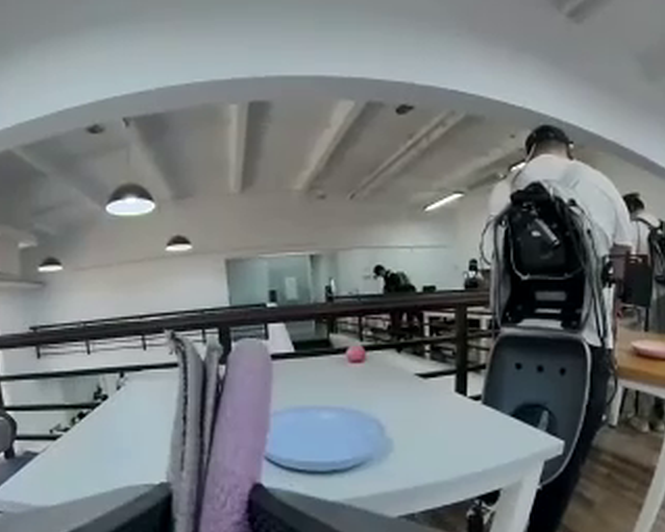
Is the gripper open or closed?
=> It appears closed.
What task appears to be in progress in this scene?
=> The gripper appears to be handling soft purple and grey fabric items above a white table.
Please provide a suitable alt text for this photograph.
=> A wide-angle view of a white table with a blue plate and a small pink ball, beside a railing in a room where people wear backpack-mounted equipment.
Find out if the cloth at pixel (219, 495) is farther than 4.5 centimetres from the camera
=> yep
